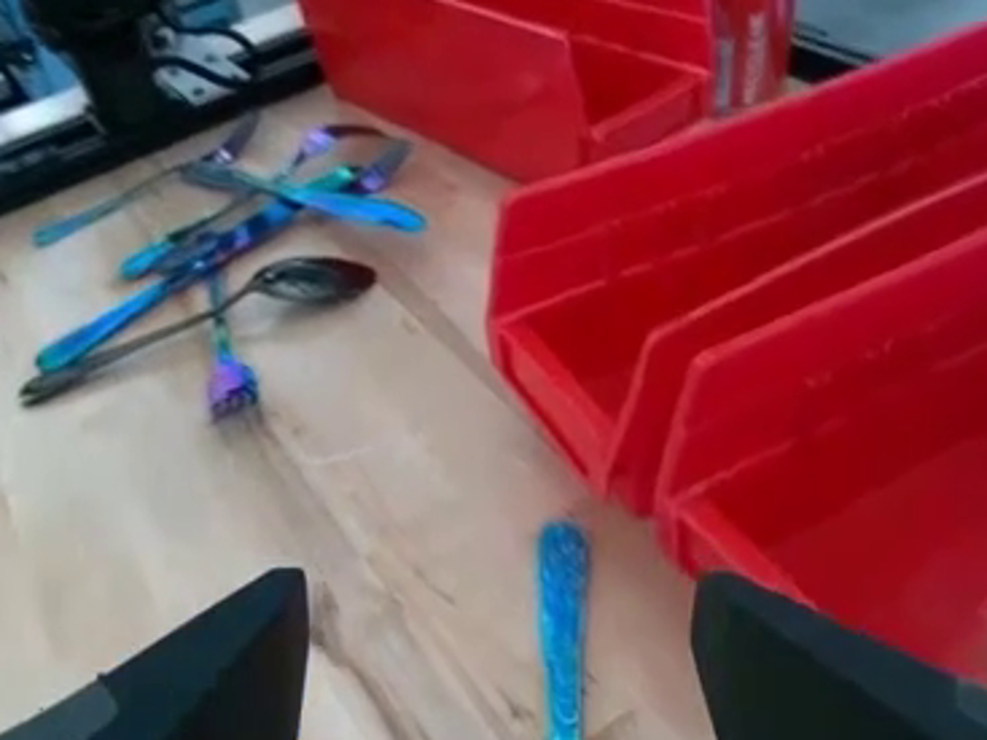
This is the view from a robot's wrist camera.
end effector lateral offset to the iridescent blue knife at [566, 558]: 1.7 in right
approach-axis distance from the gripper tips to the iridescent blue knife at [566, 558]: 8.2 in
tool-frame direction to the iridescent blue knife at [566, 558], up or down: down
